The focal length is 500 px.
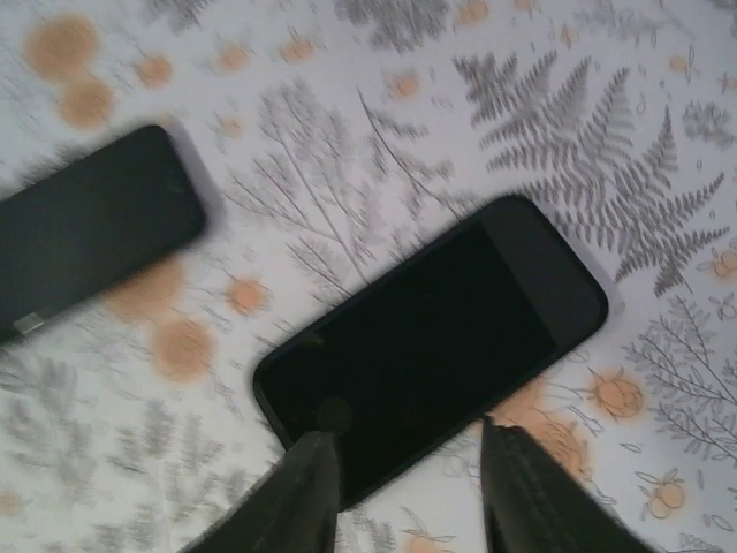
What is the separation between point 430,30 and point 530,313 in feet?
0.530

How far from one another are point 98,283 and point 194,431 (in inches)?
3.28

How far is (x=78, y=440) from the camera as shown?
0.763ft

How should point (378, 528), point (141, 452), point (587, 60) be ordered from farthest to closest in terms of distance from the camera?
1. point (587, 60)
2. point (141, 452)
3. point (378, 528)

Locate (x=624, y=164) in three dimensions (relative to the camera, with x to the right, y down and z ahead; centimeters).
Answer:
(12.6, -5.5, 23.3)

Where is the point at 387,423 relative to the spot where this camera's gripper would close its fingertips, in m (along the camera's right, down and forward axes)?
(-0.002, 0.027, 0.113)

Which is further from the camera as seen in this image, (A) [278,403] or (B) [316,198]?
(B) [316,198]

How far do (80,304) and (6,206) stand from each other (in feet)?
0.209

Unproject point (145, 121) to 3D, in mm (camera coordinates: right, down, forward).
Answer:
(-116, -81, 269)

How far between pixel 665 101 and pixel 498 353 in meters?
0.157

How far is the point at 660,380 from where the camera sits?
207 millimetres

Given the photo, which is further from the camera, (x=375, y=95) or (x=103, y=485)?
(x=375, y=95)

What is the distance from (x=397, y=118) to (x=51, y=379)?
208 millimetres

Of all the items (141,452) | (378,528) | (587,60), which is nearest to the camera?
(378,528)

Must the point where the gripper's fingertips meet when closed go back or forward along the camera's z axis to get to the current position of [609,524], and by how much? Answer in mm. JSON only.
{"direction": "back", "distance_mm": 38}

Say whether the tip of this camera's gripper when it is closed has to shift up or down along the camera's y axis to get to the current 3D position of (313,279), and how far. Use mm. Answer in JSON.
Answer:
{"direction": "up", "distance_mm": 33}

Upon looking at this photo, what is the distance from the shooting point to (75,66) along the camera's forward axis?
0.928 ft

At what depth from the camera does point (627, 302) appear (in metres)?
0.217

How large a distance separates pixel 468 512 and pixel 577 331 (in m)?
0.090

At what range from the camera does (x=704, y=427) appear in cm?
20.0

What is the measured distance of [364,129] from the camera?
0.832ft

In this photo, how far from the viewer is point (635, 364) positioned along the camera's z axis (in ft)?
0.689

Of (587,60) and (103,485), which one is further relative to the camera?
(587,60)

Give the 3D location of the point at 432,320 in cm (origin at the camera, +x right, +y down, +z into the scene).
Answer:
(2.8, 1.9, 21.6)

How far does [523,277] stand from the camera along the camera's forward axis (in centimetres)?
21.5

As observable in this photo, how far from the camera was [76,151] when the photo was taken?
270 millimetres

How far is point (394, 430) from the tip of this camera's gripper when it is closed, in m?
0.116
